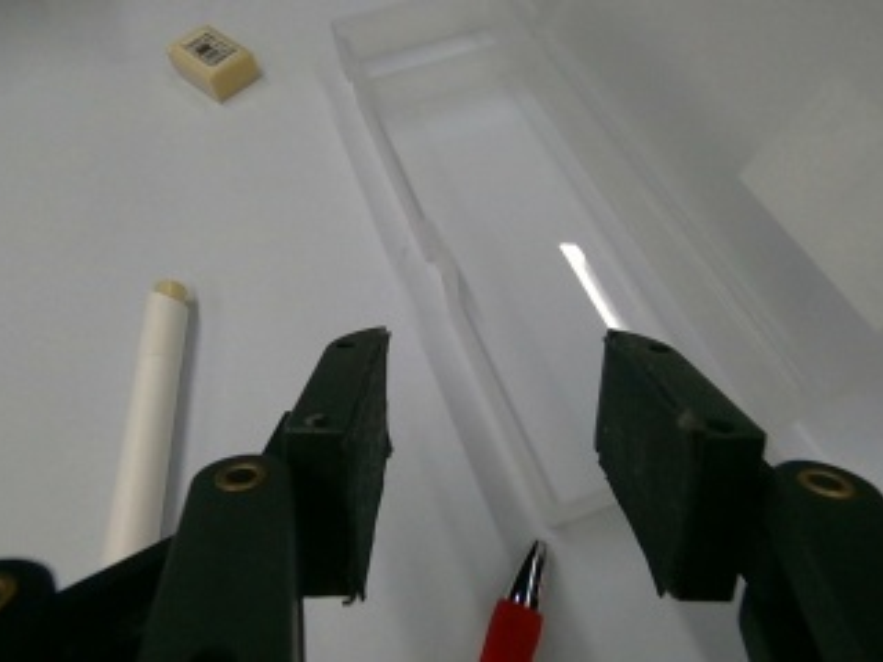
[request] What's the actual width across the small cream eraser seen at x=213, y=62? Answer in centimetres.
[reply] 2.5
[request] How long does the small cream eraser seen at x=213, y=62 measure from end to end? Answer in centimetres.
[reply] 3.5
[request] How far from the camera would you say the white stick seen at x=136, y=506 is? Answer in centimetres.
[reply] 15.6
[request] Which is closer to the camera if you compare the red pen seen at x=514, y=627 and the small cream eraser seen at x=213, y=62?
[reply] red pen
